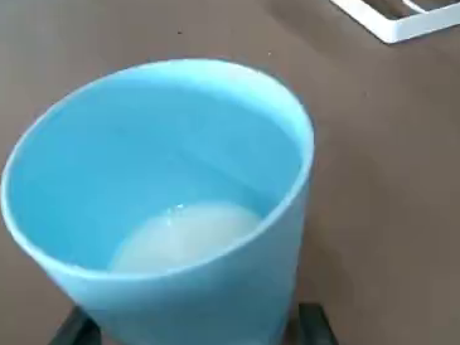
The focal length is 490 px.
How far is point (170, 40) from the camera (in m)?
0.330
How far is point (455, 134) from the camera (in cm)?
22.8
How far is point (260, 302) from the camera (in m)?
0.123
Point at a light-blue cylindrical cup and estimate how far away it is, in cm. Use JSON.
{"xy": [170, 135], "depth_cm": 16.1}
